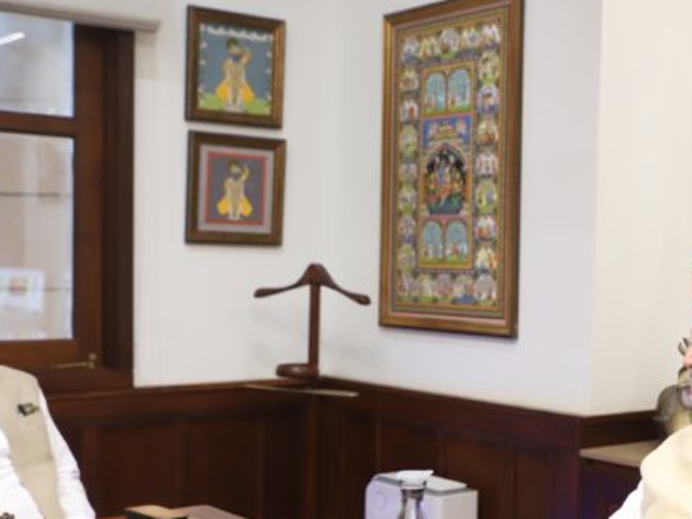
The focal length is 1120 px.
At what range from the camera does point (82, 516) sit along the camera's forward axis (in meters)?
3.24

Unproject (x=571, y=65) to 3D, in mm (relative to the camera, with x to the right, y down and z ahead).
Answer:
(699, -599, 3475)

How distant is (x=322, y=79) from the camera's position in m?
4.52

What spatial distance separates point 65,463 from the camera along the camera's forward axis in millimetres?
3306

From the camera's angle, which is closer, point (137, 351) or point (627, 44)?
point (627, 44)

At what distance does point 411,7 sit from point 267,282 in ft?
3.89

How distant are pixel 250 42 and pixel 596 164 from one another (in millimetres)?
1568

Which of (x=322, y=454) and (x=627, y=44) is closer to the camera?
(x=627, y=44)

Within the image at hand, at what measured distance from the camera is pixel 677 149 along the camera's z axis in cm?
359

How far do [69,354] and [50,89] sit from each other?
94 cm

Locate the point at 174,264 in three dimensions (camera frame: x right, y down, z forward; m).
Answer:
(-0.64, 0.02, 4.18)

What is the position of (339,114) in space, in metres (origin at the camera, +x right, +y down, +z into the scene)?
(-0.03, -0.58, 4.51)

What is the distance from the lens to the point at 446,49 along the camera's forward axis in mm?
3956

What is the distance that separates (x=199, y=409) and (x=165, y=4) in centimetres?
149

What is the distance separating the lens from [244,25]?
430cm

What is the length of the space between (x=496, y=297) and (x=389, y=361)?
0.65 metres

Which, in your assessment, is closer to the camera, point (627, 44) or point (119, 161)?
point (627, 44)

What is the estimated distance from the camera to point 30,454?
319cm

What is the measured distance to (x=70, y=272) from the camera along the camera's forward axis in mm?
4083

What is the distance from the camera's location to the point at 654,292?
11.6 ft

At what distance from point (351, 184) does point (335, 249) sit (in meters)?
0.28
